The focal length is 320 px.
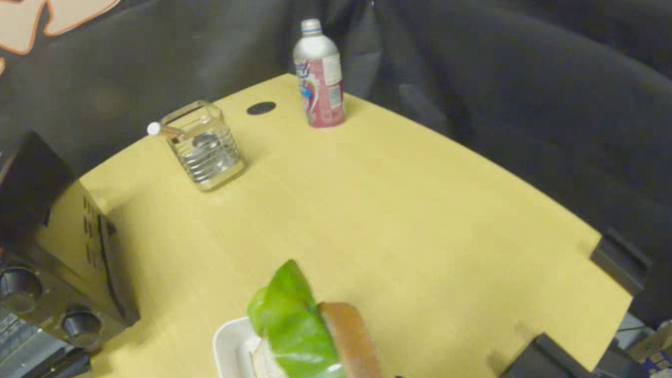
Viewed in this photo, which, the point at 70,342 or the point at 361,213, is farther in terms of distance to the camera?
the point at 361,213

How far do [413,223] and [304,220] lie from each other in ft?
0.374

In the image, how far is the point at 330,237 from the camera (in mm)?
317

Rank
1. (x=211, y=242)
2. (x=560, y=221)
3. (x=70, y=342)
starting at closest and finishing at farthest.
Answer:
(x=70, y=342)
(x=560, y=221)
(x=211, y=242)

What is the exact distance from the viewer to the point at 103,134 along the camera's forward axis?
0.540 meters

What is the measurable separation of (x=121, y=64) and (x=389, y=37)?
653 mm

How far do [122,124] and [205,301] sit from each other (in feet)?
1.682

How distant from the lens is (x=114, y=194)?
0.468 meters

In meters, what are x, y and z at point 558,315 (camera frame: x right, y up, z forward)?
(0.188, -0.109, 0.205)

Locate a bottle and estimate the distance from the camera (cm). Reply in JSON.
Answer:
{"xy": [318, 74], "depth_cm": 42.8}

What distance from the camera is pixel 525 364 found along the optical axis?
0.170 meters

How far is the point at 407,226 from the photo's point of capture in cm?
31.3

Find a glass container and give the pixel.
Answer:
(204,144)

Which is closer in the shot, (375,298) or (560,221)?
(375,298)

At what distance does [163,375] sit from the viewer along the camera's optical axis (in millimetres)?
214

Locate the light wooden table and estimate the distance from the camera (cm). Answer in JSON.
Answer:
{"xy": [415, 226], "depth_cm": 31.1}

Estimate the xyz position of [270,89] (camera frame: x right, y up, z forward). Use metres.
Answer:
(-0.144, 0.261, 0.693)

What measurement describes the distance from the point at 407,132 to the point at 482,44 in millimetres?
377

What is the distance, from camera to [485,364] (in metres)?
0.187

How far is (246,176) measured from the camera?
435 millimetres

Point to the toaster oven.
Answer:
(13, 296)

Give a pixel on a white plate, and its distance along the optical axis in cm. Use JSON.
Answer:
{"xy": [233, 353], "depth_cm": 19.9}
